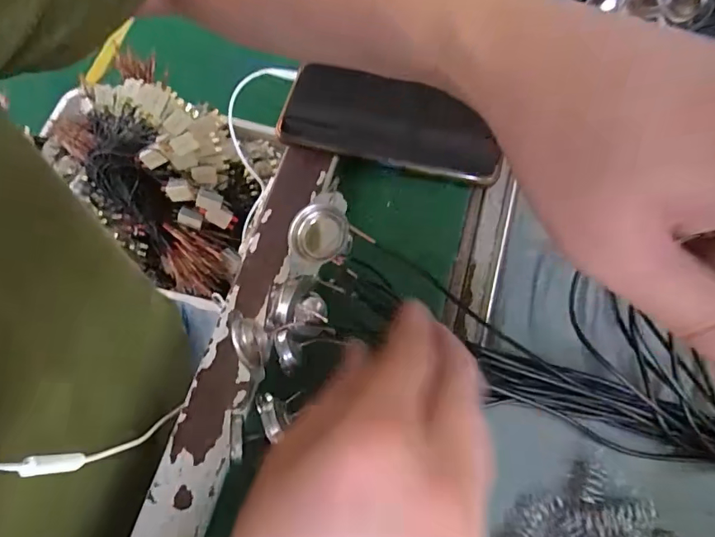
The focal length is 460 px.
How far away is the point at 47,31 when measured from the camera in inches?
8.77

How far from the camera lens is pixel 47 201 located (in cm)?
23.3

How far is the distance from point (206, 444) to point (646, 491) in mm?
239

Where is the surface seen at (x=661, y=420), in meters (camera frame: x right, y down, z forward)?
(0.152, 0.075, 0.230)

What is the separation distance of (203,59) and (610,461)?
1.004 m

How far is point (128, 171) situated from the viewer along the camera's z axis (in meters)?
0.717

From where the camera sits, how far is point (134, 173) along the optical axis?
2.360 ft

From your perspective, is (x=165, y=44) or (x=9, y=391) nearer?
(x=9, y=391)

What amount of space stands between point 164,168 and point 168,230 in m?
0.099

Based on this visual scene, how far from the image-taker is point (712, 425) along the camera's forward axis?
8.80 inches

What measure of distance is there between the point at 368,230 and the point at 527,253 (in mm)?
108

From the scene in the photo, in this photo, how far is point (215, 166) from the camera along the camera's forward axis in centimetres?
76.3

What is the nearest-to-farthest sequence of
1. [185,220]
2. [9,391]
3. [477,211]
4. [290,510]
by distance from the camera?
[290,510] < [9,391] < [477,211] < [185,220]

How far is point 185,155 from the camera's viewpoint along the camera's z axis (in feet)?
2.355

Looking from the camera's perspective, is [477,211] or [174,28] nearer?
[477,211]

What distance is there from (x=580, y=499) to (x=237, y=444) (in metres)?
0.172

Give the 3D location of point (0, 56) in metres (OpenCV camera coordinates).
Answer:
(-0.153, -0.091, 0.198)

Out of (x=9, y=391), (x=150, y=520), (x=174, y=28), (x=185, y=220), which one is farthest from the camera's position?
(x=174, y=28)

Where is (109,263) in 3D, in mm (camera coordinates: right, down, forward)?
(-155, -3, 289)

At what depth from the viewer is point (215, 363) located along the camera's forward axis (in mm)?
294

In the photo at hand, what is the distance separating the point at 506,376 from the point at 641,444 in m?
0.076

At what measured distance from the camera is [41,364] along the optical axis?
0.232 m

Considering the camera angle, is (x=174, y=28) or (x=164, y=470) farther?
(x=174, y=28)
